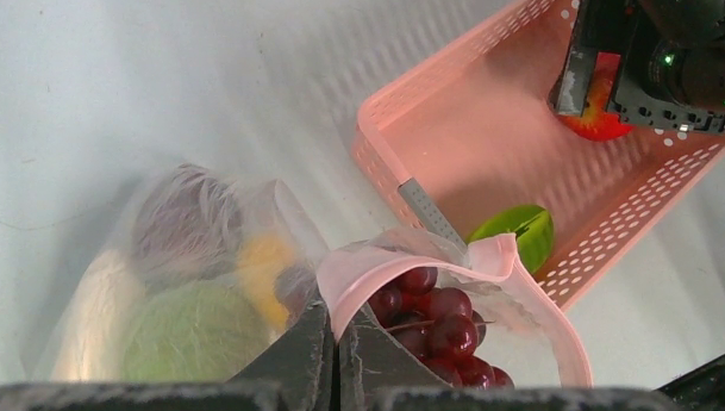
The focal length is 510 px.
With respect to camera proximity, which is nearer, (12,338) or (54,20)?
(12,338)

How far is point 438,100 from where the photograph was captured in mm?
485

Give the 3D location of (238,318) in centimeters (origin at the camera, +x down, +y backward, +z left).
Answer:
(8.5, -37.7, 9.3)

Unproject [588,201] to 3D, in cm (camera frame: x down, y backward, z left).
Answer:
(-0.3, -49.6, -21.6)

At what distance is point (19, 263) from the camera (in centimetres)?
36.6

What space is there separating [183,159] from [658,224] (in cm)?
45.4

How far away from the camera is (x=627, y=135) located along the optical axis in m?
0.527

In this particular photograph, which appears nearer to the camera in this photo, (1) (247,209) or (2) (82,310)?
(2) (82,310)

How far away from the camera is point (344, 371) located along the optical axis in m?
0.087

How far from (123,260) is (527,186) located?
355 millimetres

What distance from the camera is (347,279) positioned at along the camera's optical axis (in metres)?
0.138

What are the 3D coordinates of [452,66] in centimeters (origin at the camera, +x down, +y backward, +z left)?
(-12.1, -45.4, -7.8)

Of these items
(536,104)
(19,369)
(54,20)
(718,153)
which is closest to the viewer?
(19,369)

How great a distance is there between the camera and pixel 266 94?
44.8 centimetres

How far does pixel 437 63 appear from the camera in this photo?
0.411 metres

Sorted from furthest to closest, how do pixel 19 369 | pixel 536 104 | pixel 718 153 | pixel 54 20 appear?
pixel 536 104 > pixel 718 153 > pixel 54 20 > pixel 19 369

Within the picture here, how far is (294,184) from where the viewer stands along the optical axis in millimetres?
433

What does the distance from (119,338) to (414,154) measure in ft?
0.931

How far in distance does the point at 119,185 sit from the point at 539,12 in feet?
1.367

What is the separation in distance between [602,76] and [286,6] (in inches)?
11.21

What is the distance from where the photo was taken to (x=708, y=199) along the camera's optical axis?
53.7 cm

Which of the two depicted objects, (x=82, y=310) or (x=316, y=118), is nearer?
(x=82, y=310)

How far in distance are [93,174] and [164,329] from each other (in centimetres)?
13.6
